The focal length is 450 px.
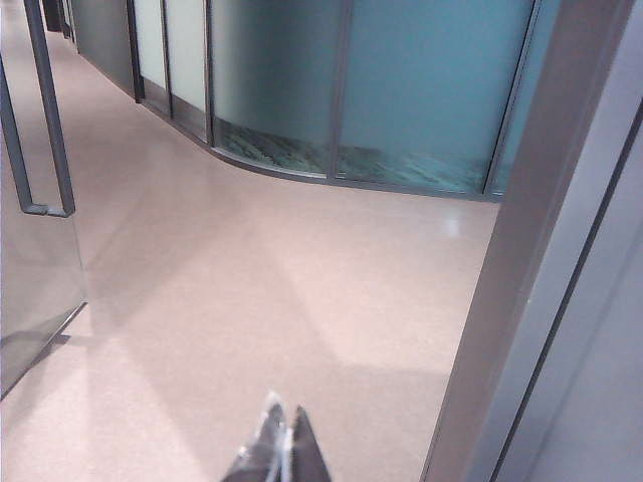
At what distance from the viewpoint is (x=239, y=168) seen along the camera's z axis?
9.276 feet

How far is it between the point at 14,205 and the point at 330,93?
180.7cm

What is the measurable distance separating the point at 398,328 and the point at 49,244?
113.0cm

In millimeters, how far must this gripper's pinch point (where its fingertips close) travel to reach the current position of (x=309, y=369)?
1303

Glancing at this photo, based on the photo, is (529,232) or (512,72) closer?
(529,232)

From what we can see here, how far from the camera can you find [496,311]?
350mm

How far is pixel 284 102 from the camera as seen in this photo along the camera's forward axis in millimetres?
2705

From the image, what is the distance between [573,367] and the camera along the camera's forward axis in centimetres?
32.6

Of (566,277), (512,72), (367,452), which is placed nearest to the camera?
(566,277)

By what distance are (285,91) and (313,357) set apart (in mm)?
1789

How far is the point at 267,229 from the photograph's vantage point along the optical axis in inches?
83.64

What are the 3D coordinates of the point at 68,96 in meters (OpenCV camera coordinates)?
(-2.205, -1.228, 3.869)

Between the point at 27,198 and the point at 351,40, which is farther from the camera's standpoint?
the point at 351,40

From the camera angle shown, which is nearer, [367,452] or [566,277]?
[566,277]

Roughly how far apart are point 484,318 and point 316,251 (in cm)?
163.4

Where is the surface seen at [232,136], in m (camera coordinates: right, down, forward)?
(-0.624, -0.680, 2.921)

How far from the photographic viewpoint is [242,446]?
43.13 inches

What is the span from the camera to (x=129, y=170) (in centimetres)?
262.3

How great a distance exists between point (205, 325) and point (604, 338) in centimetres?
132.2

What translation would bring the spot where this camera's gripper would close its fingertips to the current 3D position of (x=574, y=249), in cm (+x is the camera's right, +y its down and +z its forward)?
(16.3, -3.3, 19.3)

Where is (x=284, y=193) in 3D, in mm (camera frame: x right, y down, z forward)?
(-252, -273, 2533)

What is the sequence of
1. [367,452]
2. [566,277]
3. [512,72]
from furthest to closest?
[512,72] > [367,452] > [566,277]

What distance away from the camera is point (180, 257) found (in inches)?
72.21

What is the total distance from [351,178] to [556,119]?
8.422 ft

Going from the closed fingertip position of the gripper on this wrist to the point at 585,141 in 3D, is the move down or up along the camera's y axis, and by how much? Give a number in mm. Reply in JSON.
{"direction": "up", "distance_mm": 96}

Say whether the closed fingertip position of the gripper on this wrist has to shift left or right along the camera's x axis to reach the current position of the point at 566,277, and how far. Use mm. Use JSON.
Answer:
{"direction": "right", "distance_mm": 162}

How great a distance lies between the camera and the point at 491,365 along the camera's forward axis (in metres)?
0.35
